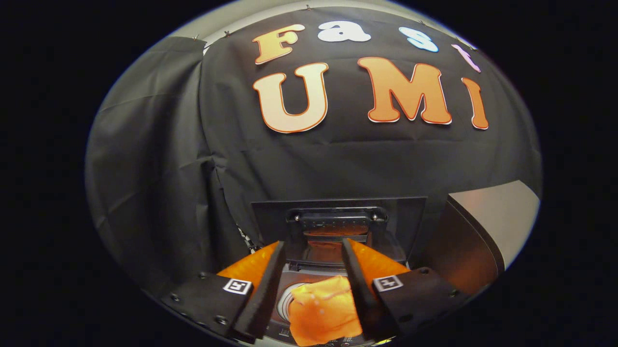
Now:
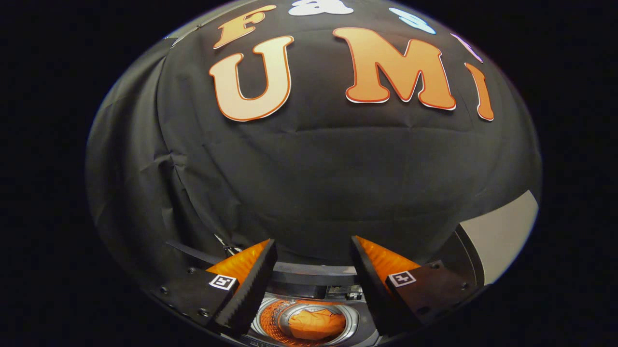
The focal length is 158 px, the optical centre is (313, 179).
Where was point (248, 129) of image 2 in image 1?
[289, 140]
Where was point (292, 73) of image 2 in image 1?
[328, 96]
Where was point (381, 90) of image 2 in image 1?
[393, 112]
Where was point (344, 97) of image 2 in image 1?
[367, 118]
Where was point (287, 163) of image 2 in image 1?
[320, 168]
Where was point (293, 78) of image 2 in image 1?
[329, 100]
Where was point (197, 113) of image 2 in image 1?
[239, 122]
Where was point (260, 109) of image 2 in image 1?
[302, 124]
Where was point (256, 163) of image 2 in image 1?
[293, 168]
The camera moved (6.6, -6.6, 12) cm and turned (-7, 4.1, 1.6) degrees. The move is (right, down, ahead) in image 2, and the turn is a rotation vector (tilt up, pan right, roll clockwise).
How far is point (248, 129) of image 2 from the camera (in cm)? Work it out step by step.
Same point in image 1: (289, 140)
Lens distortion: too large to triangulate
Depth by eye ≈ 46.0 cm
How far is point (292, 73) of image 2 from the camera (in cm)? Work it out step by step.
Same point in image 1: (328, 96)
Lens distortion: too large to triangulate
Depth by eye ≈ 33.7 cm
